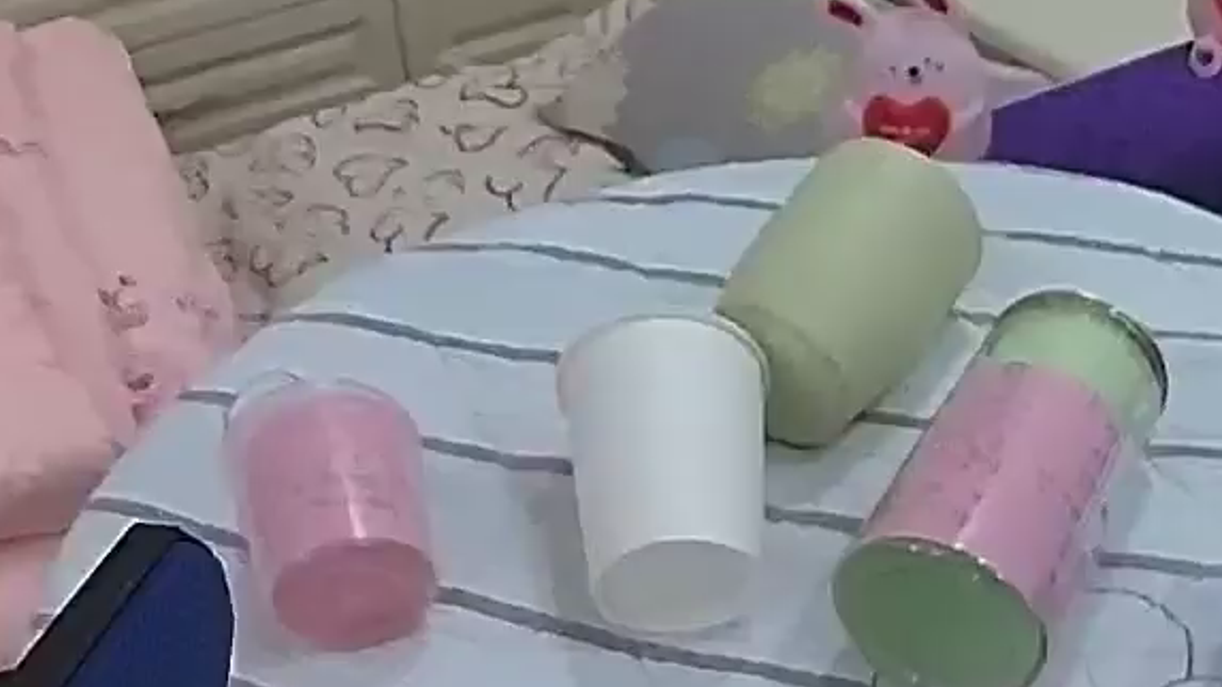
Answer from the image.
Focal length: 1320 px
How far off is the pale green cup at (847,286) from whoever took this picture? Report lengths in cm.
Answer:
The depth is 46.2cm.
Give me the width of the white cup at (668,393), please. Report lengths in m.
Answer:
Approximately 0.058m.
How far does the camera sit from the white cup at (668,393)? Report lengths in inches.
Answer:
About 16.0in.
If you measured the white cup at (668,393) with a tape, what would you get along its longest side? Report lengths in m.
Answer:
I make the white cup at (668,393) about 0.100m.
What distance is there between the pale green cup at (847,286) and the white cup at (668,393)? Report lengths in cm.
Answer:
roughly 8.6cm
